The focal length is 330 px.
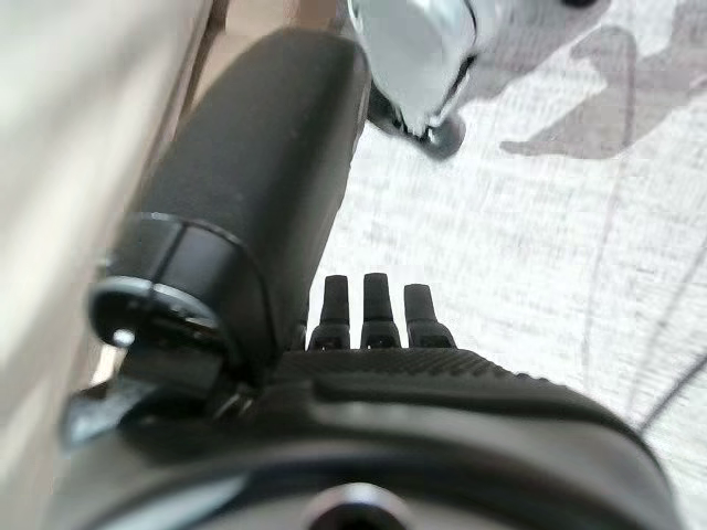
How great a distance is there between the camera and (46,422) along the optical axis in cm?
35.1

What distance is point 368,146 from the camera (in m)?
0.569

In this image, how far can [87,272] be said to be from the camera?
321 mm

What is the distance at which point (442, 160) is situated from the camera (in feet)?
1.738

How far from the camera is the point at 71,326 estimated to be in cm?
33.0

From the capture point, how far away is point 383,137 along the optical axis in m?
0.560

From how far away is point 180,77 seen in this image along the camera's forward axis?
0.329 meters
